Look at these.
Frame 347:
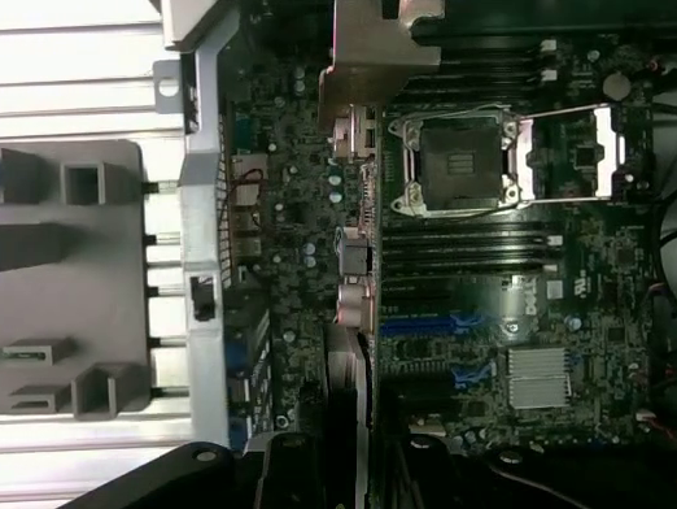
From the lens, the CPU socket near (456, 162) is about 37 cm away.
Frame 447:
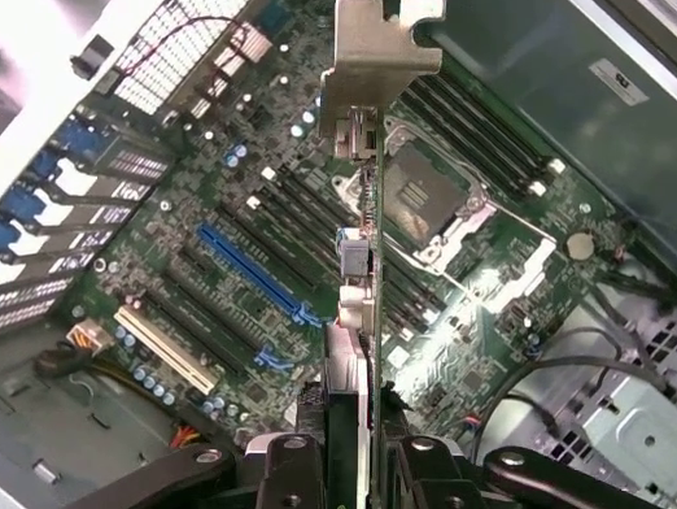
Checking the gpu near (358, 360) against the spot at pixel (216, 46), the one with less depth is the gpu near (358, 360).
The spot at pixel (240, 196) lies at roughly 36 cm from the camera.
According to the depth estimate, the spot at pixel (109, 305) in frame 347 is 39 cm from the camera.
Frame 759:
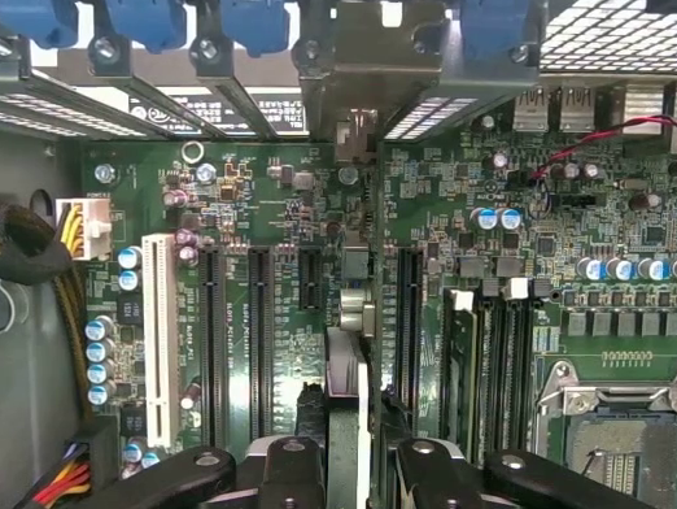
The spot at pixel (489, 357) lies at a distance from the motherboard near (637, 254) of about 8 cm.
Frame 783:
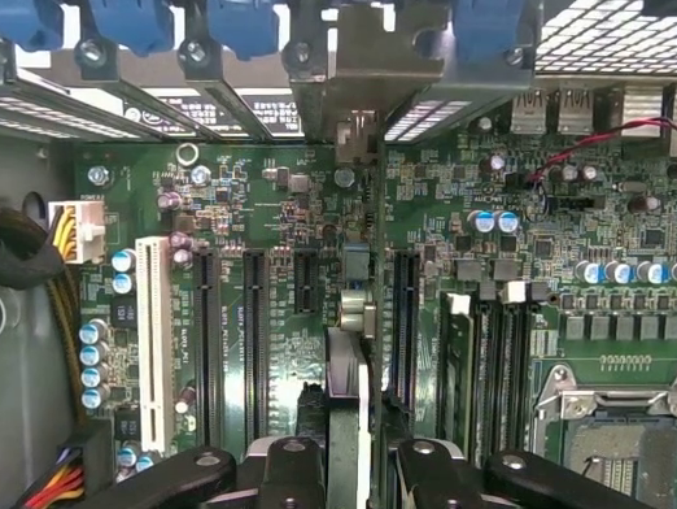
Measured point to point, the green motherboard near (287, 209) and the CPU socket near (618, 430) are 17 cm apart.
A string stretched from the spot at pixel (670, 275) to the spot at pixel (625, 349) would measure 4 cm.
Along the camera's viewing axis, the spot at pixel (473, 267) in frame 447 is 37 cm out.
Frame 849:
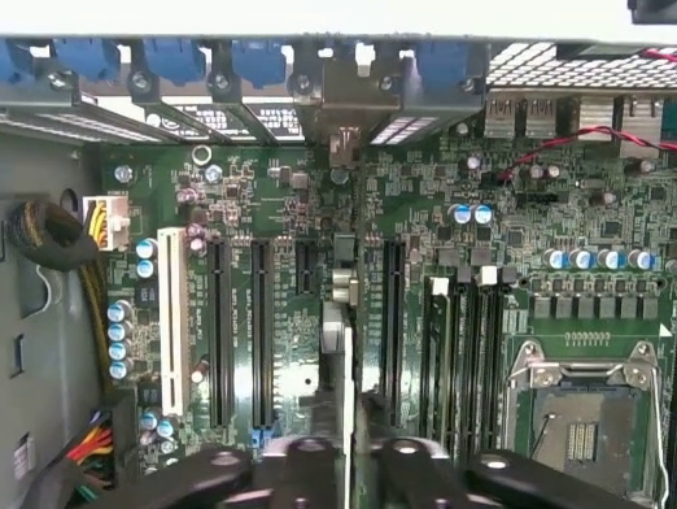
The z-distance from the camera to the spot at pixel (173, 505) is 9 cm.
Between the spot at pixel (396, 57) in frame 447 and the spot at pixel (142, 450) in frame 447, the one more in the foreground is the spot at pixel (396, 57) in frame 447.
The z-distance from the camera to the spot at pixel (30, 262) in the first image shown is 34 cm.
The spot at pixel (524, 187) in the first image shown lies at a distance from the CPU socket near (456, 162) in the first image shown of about 5 cm.
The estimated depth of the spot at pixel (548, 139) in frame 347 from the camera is 37 cm.
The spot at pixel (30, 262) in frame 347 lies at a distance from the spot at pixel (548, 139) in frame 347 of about 38 cm.
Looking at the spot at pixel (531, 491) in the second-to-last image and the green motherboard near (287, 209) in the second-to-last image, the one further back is the green motherboard near (287, 209) in the second-to-last image.
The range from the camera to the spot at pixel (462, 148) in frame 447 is 36 cm.
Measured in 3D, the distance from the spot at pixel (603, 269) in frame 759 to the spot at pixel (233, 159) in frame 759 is 16 cm.
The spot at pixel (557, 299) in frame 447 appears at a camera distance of 37 cm.
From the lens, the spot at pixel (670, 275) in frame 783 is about 22 cm away.
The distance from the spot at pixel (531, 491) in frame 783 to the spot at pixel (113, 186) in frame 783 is 18 cm.
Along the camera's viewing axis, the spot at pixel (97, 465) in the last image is 22 cm out.
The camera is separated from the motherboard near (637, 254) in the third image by 22 cm.
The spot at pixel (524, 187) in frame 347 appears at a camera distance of 36 cm.
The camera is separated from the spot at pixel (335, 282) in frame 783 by 21 cm.
